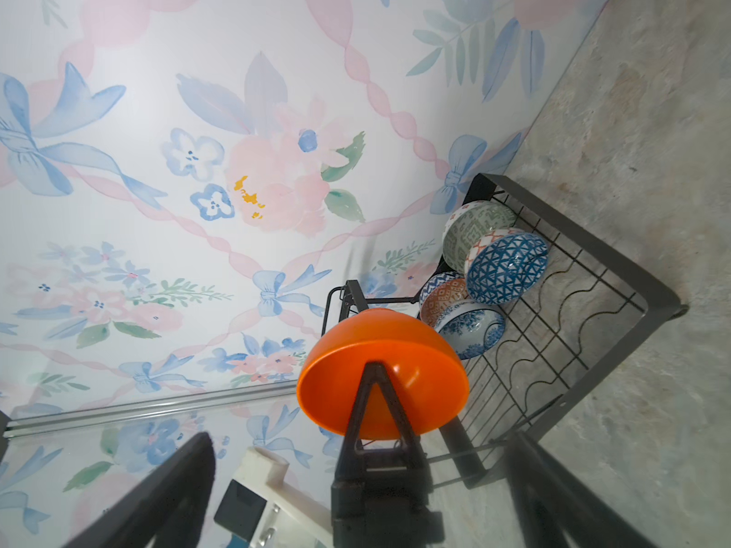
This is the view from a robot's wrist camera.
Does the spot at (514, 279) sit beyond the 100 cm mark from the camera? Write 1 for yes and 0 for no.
0
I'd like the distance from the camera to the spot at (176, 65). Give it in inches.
It's about 13.0 in away.
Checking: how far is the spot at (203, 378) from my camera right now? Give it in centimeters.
79.8 cm from the camera.
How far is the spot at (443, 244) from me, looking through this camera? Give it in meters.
Maybe 0.484 m.
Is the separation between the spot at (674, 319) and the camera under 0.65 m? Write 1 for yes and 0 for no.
1
